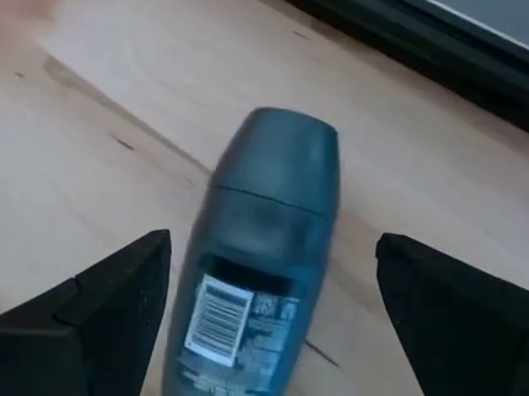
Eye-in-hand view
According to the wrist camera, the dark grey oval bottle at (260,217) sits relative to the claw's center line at 0.3 centimetres up.
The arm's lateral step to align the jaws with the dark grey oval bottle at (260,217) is 0.4 centimetres to the left.
